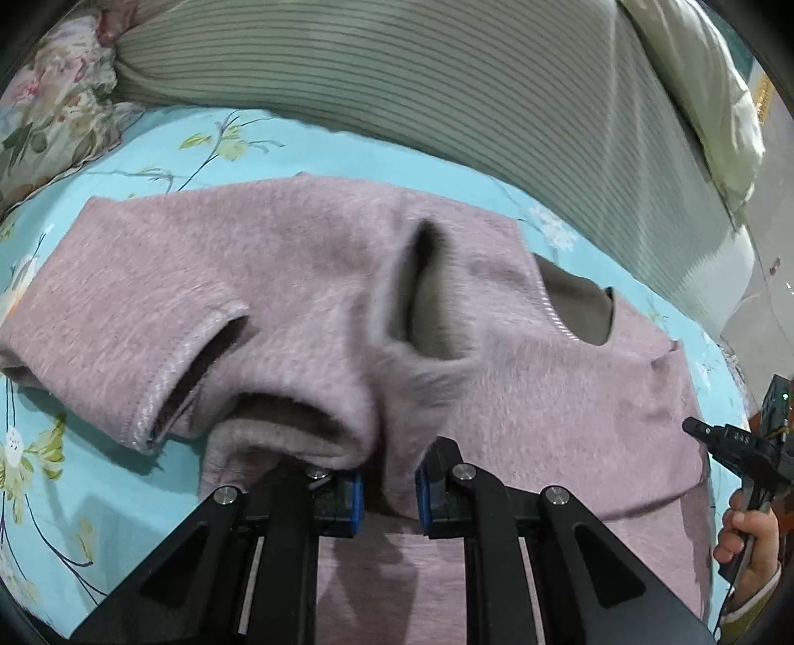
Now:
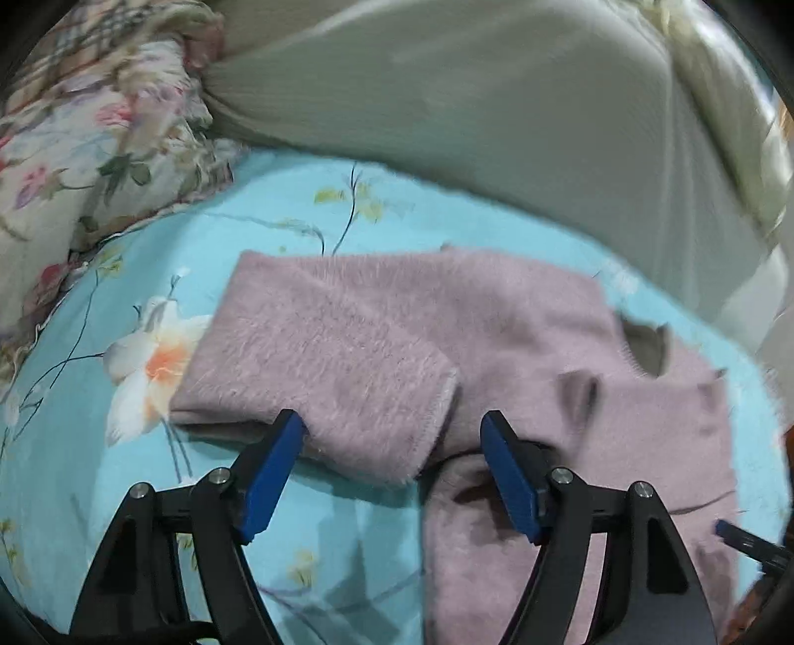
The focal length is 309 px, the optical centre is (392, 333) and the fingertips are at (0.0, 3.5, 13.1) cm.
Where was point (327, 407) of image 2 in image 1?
[66, 340]
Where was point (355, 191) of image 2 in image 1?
[223, 134]
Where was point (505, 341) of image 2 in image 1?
[334, 272]
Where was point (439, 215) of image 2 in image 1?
[313, 151]
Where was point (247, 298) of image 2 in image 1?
[68, 239]
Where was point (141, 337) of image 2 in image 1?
[8, 294]
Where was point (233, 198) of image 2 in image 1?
[114, 155]
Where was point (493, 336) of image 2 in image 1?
[318, 266]
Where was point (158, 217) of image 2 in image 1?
[51, 182]
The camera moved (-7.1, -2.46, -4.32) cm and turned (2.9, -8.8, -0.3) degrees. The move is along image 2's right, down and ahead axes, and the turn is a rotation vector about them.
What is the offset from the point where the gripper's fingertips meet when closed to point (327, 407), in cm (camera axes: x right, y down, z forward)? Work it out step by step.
In image 1: (66, 340)
Lens distortion: too large to triangulate
Depth by eye ≈ 12.4 cm
Right of the camera ≈ -2.7 cm
Down from the camera ≈ 3.1 cm
Offset = (right, down, depth) - fingertips = (-2.7, 3.1, 12.4) - (0.0, 3.5, 13.1) = (-2.7, -0.4, -0.7) cm
Would the fingertips close on that exact spot? maybe
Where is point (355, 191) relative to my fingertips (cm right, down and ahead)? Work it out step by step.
In image 1: (223, 134)
Lens distortion: too large to triangulate
Depth by eye ≈ 25.2 cm
Right of the camera ≈ -3.3 cm
Down from the camera ≈ -12.6 cm
Offset = (right, down, depth) - fingertips = (-3.3, -12.6, 25.2) - (0.0, 3.5, 13.1) = (-3.3, -16.1, 12.1) cm
Would the fingertips close on that exact spot? no
